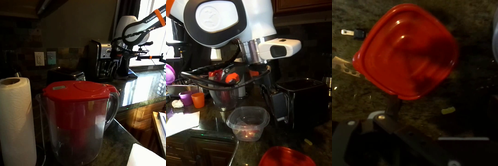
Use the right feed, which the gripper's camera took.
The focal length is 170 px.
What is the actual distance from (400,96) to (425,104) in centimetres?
6.8

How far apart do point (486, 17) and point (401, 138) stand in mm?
268

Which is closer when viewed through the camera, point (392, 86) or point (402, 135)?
point (402, 135)

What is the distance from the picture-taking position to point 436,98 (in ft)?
1.198

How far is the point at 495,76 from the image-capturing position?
0.342 metres

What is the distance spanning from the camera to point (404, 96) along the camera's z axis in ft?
1.107

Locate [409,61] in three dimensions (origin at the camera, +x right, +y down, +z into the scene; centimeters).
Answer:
(-1.0, -3.9, 30.3)

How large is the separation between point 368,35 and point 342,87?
136mm

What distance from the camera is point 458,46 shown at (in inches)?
12.00

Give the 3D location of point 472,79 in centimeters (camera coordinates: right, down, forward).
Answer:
(11.5, -0.6, 34.3)

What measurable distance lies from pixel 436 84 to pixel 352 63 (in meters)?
0.166

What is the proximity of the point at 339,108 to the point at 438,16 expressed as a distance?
0.280m

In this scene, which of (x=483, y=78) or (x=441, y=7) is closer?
(x=441, y=7)

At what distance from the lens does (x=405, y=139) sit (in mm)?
87

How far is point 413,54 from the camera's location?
297mm

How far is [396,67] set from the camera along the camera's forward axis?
12.07 inches

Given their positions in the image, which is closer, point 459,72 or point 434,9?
point 434,9

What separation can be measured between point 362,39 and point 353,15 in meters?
0.040

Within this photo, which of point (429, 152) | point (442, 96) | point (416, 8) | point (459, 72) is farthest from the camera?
point (442, 96)

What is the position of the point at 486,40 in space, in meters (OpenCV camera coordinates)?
(0.126, -0.075, 0.302)

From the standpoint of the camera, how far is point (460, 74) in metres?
0.336

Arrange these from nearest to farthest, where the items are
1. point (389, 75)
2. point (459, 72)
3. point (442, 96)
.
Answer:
point (389, 75) < point (459, 72) < point (442, 96)

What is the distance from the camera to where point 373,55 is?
0.286 meters
